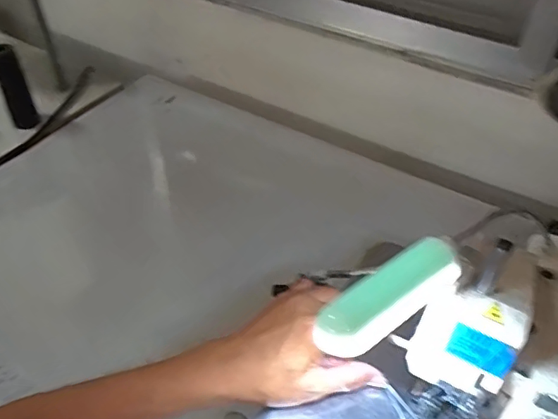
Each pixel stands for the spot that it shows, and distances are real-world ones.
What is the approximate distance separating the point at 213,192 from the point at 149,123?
0.237m

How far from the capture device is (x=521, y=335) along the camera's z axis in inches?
11.62

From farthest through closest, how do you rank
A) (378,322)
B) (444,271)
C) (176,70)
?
(176,70), (444,271), (378,322)

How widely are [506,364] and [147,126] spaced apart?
0.757 meters

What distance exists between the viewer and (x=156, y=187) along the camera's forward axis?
1.048m

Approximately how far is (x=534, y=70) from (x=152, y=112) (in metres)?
0.594

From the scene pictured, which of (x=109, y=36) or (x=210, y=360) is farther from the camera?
(x=109, y=36)

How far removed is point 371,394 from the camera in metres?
0.393

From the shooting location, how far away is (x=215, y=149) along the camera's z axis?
40.87 inches

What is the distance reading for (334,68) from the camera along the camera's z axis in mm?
942

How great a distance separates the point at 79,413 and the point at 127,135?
630mm

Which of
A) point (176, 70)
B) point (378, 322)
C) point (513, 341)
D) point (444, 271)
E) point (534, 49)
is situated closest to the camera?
point (378, 322)

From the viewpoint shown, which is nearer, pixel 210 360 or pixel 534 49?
pixel 210 360

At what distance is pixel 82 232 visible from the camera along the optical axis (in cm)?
101.0

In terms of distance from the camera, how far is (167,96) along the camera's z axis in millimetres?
892

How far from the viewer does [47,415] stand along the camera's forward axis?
1.143 ft

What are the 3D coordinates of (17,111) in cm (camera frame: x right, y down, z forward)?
(-43.8, -16.5, 88.2)

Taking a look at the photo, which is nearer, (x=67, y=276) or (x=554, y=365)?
(x=554, y=365)

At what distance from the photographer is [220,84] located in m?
1.041

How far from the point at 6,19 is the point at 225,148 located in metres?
0.597

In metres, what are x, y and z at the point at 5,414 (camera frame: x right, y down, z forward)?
(-0.180, 0.135, 0.346)

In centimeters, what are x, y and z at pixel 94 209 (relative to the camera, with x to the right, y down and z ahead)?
(-35.1, 0.1, 100.2)

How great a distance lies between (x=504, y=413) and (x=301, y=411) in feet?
0.455
